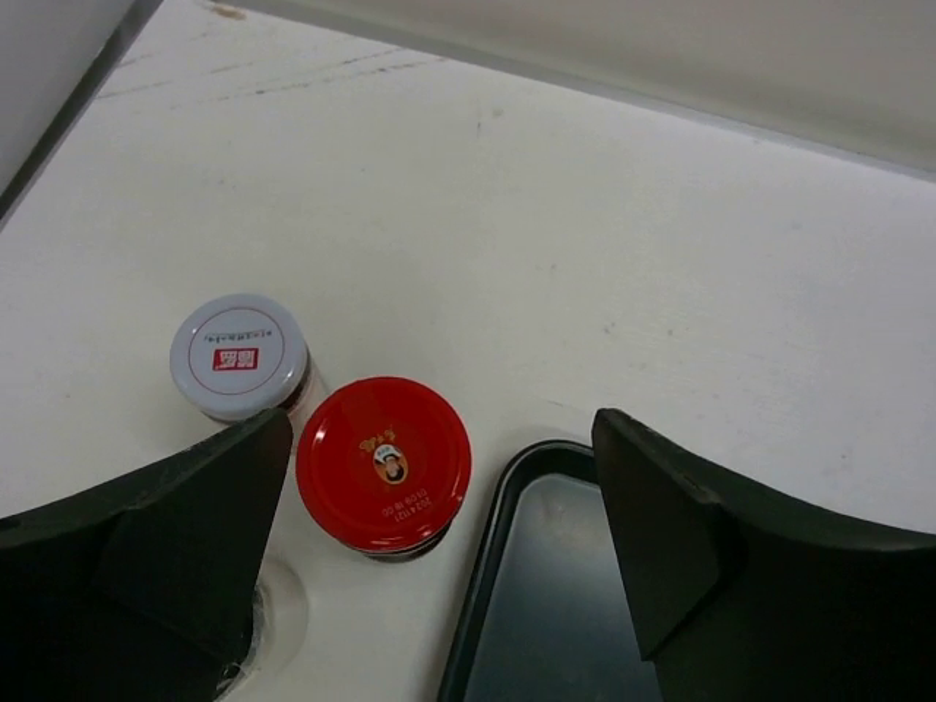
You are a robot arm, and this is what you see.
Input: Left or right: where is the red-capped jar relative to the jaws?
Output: left
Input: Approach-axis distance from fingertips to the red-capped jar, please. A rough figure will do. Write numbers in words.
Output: twenty-seven millimetres
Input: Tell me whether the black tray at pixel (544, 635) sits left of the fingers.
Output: nope
